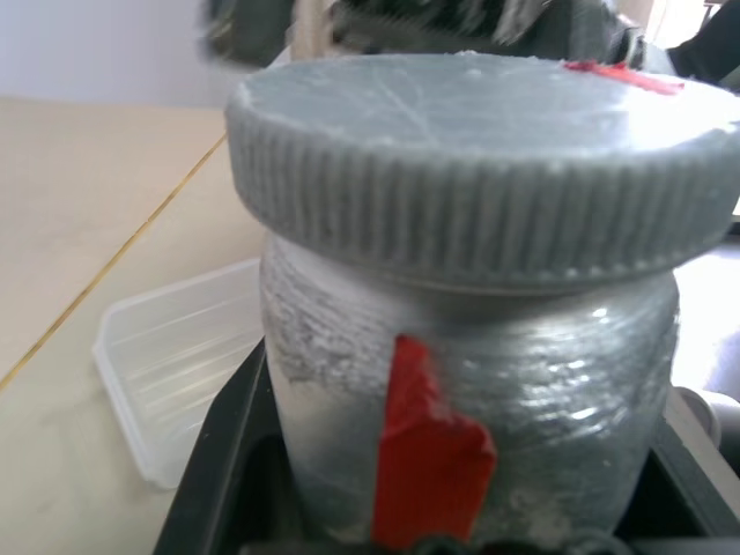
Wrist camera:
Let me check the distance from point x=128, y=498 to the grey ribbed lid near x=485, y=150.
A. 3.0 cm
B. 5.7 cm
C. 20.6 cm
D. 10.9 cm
C
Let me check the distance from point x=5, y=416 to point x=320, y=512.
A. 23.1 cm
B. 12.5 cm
A
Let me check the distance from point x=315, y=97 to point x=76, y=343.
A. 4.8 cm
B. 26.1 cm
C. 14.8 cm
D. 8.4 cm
B
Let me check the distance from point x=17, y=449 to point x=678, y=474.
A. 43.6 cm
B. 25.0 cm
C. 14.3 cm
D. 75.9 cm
B
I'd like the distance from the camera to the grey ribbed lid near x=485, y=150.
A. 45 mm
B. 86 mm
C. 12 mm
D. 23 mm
A
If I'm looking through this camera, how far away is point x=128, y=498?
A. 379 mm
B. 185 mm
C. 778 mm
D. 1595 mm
B
